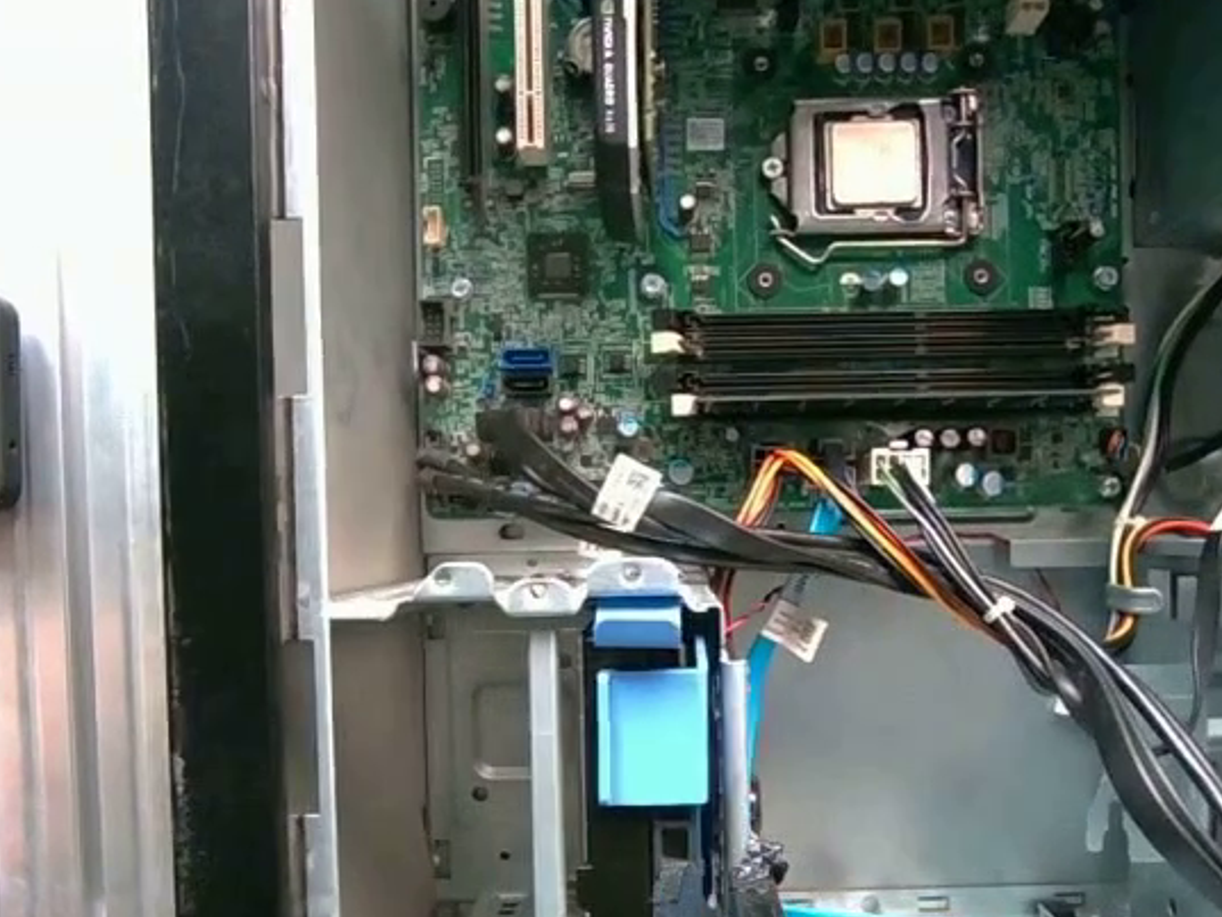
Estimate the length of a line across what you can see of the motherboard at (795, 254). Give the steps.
Physical size ~ 24.4 cm
Edge pixels: (419, 254), (1123, 254)
Size in pixels = 1123 - 419 = 704 px
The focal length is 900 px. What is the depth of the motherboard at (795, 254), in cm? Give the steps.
Distance from the camera = focal length * physical size / size in pixels = 900 * 24.4 / 704 = 31.2 cm
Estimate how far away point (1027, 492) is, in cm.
31.4
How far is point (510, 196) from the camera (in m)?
0.308
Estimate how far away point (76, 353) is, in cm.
32.7
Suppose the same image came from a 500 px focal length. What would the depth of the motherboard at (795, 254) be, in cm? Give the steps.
Distance from the camera = focal length * physical size / size in pixels = 500 * 24.4 / 704 = 17.3 cm
